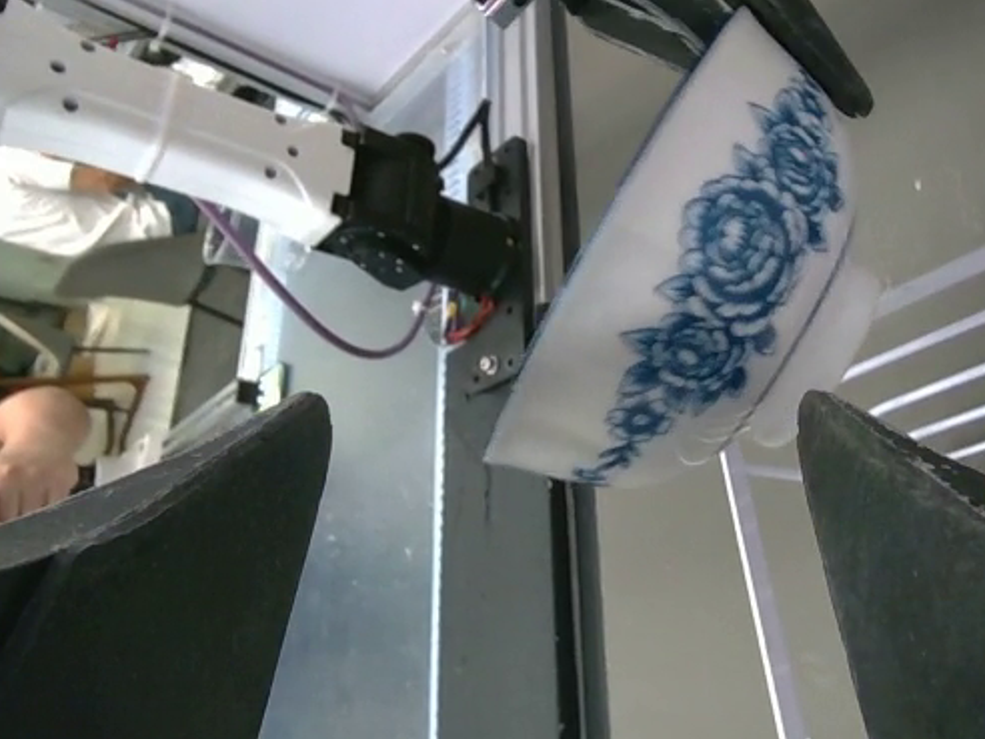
Input: Robot, how far forward along the gripper's pointing direction is the blue floral bowl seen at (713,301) from your fingertips?
Output: 9 millimeters
Input: Sideways adjustment for the blue floral bowl?
Output: Right 27 millimeters
